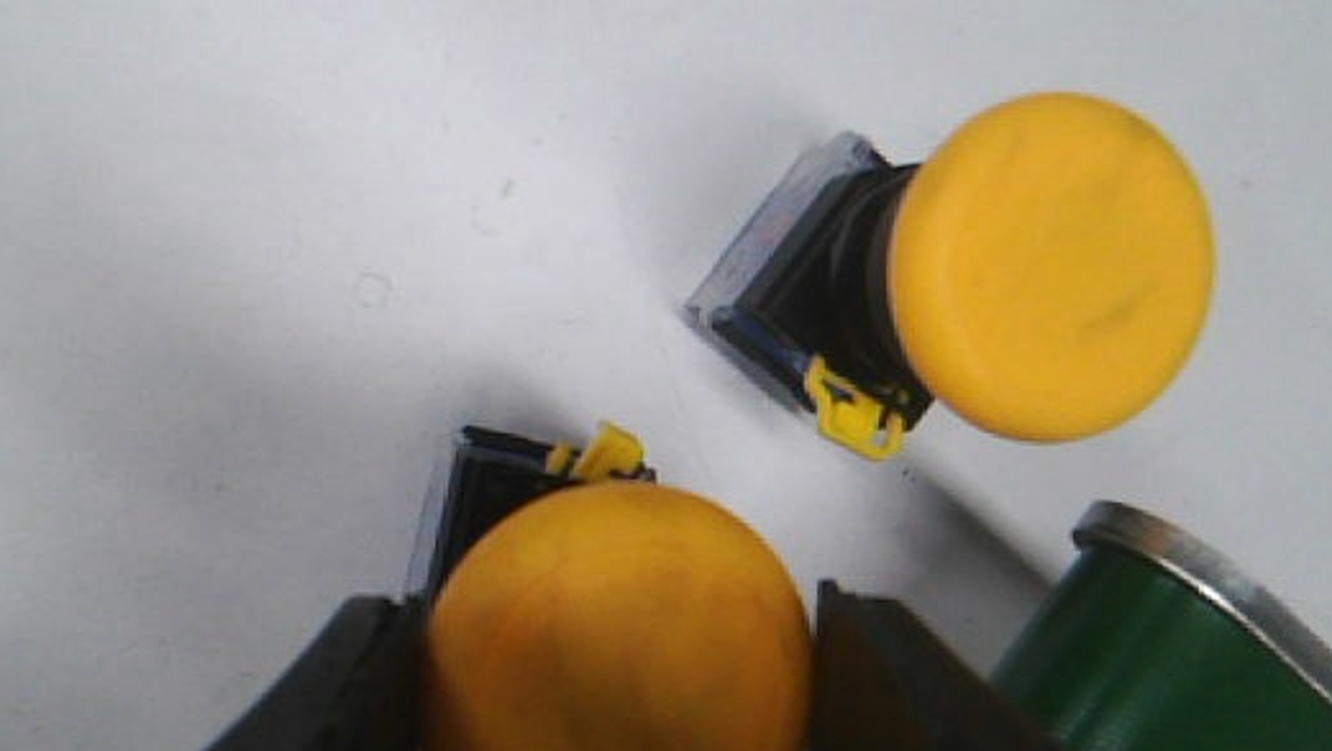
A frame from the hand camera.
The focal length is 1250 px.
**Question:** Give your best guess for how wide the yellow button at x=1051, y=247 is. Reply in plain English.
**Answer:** It's about 3.8 cm across.

